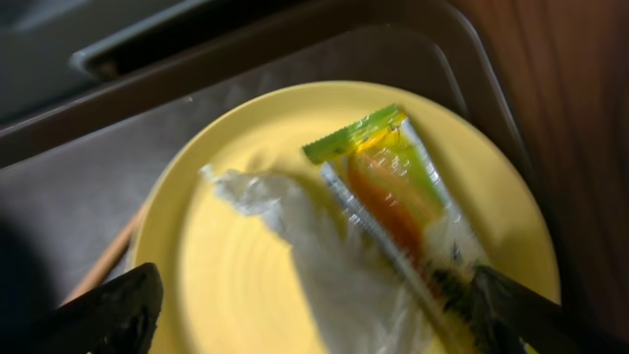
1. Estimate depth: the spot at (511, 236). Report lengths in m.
0.140 m
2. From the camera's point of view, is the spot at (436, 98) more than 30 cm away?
No
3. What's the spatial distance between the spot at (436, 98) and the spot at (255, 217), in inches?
4.2 in
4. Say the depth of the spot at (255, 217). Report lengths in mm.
160 mm
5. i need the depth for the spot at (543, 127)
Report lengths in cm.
15.8 cm
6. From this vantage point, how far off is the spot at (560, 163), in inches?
6.2 in
